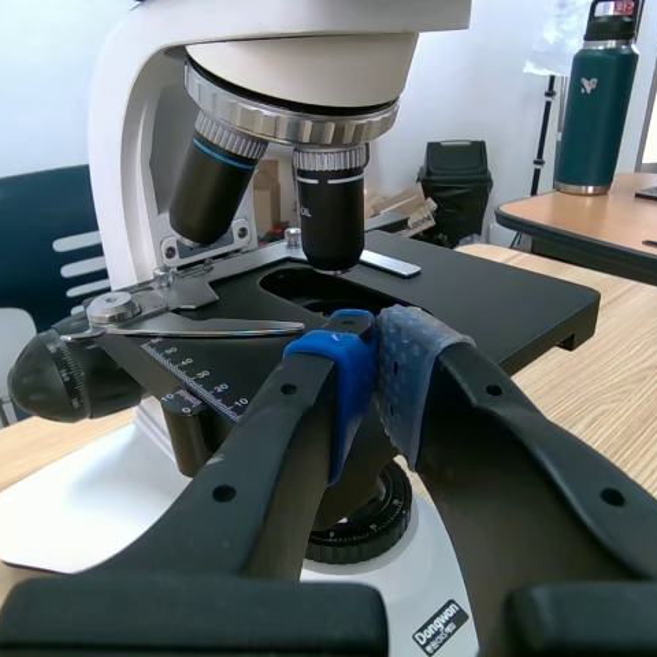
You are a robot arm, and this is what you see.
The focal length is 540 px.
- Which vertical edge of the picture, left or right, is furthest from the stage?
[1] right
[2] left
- 2
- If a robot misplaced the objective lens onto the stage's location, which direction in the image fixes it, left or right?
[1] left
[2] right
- 1
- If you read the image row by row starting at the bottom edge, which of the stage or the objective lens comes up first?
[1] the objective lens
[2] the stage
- 2
